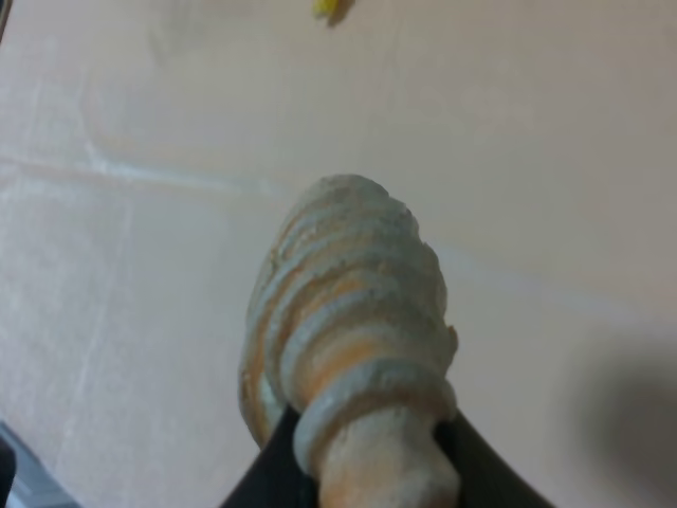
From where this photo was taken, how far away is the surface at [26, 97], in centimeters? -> 60.7cm.
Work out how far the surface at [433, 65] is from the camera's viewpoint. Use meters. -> 0.335m.
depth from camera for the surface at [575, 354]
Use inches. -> 10.4in.
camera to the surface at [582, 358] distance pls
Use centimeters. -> 26.3cm.
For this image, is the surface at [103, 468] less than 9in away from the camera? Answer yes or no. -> Yes.
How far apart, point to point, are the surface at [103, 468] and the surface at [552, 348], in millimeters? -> 214mm.
